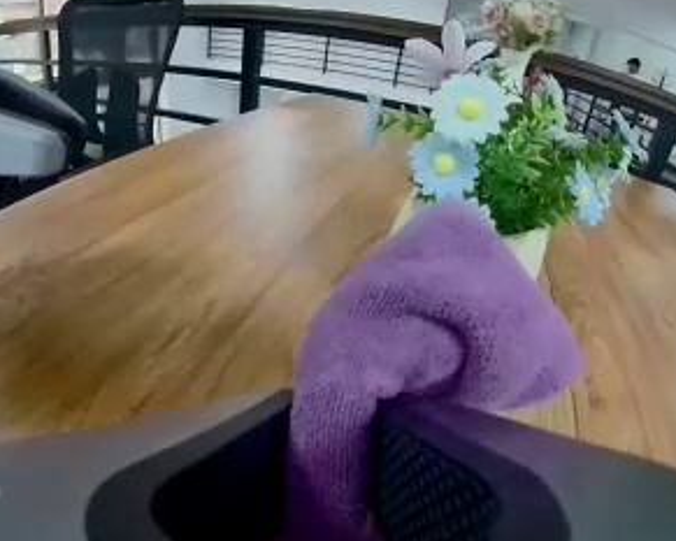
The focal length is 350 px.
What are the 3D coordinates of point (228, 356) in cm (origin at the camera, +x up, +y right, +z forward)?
(-5.5, -6.7, 21.3)

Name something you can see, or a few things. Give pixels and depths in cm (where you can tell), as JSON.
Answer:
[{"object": "plant", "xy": [516, 177]}, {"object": "cloth", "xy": [412, 326], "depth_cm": 10.0}]

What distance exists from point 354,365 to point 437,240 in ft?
0.14

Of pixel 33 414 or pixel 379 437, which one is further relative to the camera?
pixel 33 414

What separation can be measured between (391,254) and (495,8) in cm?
64.4

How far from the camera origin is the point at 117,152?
92.8cm

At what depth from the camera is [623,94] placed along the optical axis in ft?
2.18

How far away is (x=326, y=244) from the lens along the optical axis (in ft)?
1.05

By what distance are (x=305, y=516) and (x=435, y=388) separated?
0.06 m

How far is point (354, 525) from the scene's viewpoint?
0.10m

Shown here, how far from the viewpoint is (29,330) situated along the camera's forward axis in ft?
0.63

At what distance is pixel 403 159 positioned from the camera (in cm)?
52.9

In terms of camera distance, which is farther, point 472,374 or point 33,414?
point 33,414

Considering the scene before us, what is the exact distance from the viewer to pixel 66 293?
225 millimetres

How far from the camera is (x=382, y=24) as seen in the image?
2.656 feet

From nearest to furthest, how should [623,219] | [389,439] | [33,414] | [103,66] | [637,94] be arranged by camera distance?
[389,439]
[33,414]
[623,219]
[637,94]
[103,66]

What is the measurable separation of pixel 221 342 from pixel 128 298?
0.268ft

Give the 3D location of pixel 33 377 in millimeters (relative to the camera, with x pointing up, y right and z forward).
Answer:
(-70, -181, 171)
